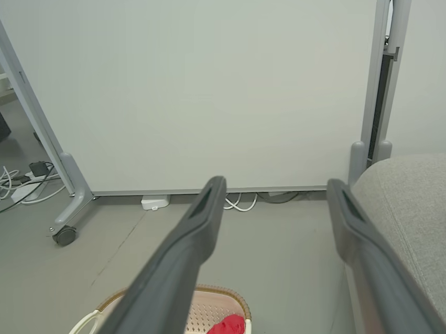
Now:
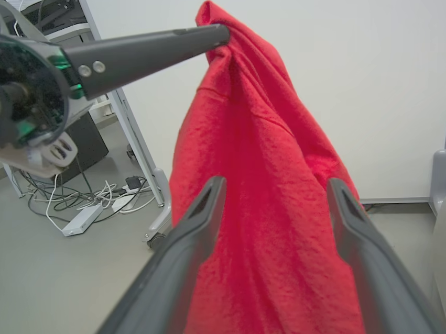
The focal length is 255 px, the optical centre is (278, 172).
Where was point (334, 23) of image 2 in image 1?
[260, 8]
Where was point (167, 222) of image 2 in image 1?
[77, 214]
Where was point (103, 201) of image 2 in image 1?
[1, 190]
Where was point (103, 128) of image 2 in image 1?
[4, 105]
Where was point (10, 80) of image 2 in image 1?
moved
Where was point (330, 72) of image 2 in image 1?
[256, 58]
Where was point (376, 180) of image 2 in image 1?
[301, 168]
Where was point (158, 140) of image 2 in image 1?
[64, 120]
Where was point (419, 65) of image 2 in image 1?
[340, 59]
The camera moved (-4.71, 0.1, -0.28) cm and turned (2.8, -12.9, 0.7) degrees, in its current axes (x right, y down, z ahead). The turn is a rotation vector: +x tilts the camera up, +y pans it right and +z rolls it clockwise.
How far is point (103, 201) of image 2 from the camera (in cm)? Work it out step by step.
Same point in image 1: (1, 190)
Lens distortion: too large to triangulate
Depth ~ 131.8 cm
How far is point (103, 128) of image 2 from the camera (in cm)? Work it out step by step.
Same point in image 1: (4, 105)
Lens distortion: too large to triangulate
Depth ~ 281.7 cm
